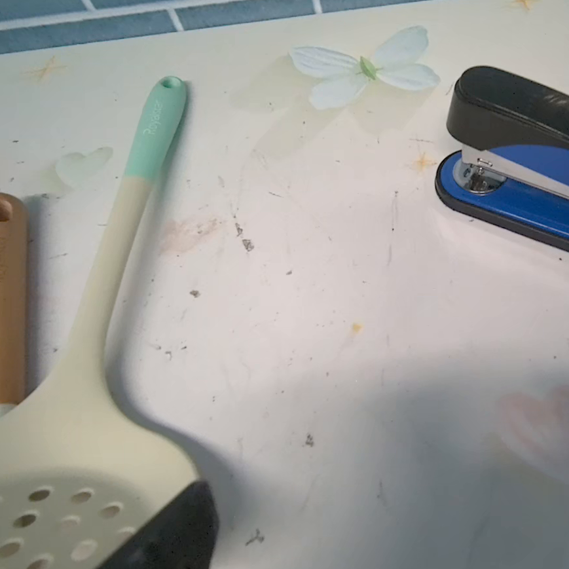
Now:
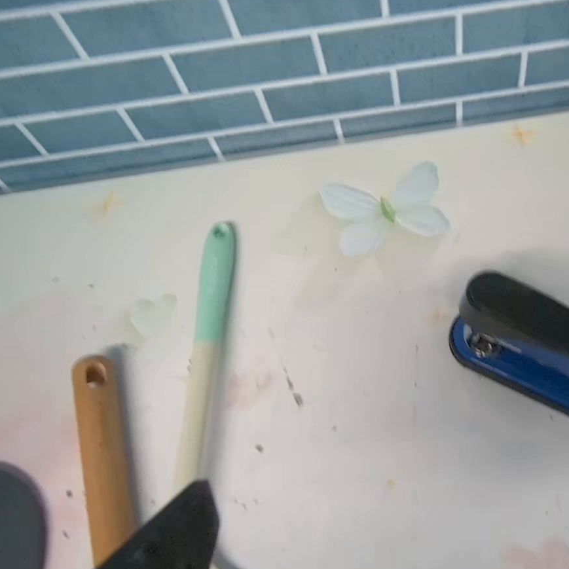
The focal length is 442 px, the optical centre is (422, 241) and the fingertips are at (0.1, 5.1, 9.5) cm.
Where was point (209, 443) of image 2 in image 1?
[131, 285]
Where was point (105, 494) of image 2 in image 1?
out of view
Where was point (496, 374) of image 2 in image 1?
[494, 214]
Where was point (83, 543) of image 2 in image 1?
out of view
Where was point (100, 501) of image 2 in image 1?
out of view
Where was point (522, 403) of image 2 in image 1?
[525, 245]
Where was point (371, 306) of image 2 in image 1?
[343, 154]
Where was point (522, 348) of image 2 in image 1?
[524, 167]
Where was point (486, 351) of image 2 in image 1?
[480, 189]
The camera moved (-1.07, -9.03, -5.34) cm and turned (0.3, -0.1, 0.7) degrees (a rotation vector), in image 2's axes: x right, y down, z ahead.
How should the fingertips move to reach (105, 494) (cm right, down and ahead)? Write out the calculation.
In image 1: out of view, so can't triangulate
Estimated depth: about 23.9 cm
Right of the camera: about -17.2 cm
Down from the camera: about 12.8 cm
From the fingertips = (right, down, depth) - fingertips = (-17.2, 12.8, 23.9) - (0.1, 5.1, 9.5) = (-17.3, 7.7, 14.4) cm
Would closing now pinch that exact spot? no
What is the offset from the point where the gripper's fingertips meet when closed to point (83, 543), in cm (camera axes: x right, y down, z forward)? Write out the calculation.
In image 1: out of view, so can't triangulate
Estimated depth: about 24.1 cm
Right of the camera: about -18.6 cm
Down from the camera: about 15.4 cm
From the fingertips = (right, down, depth) - fingertips = (-18.6, 15.4, 24.1) - (0.1, 5.1, 9.5) = (-18.7, 10.3, 14.6) cm
Would closing now pinch that exact spot? no
